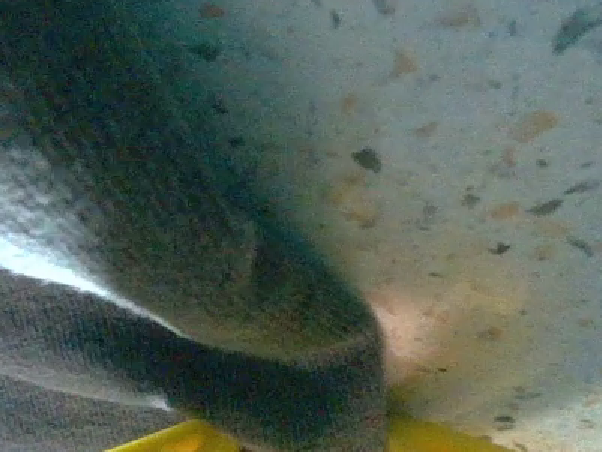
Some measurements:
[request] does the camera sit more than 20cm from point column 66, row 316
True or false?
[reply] false
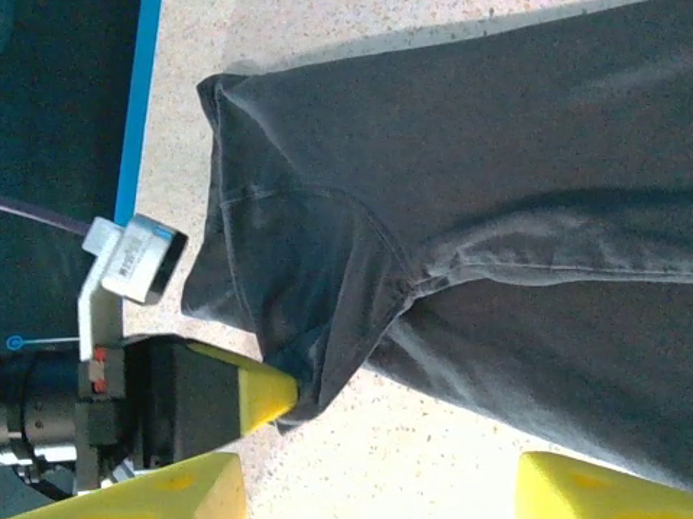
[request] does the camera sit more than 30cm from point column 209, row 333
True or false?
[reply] true
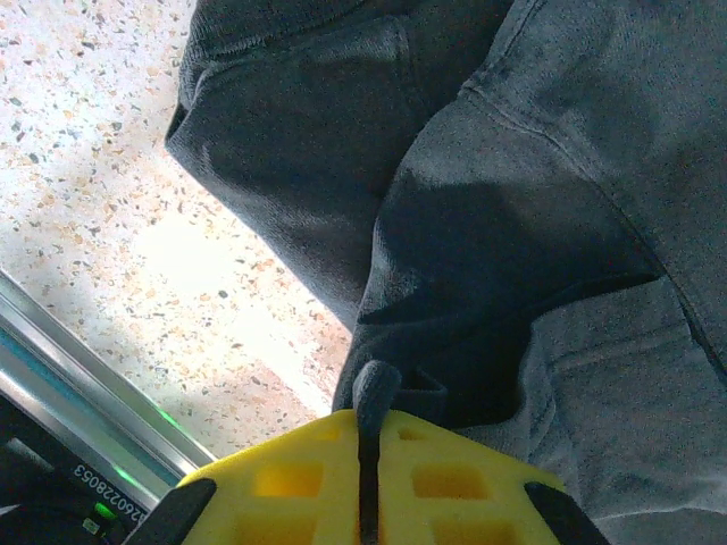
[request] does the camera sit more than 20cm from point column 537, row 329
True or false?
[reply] false
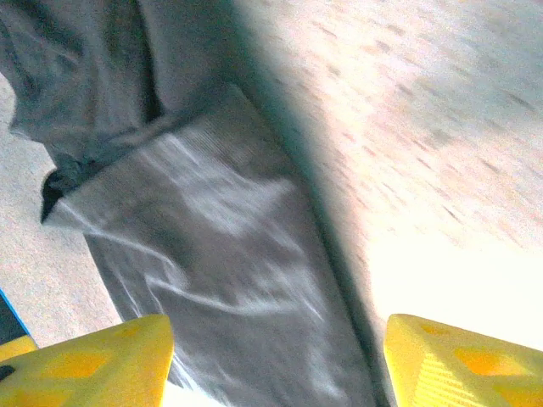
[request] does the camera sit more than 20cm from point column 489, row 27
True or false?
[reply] false
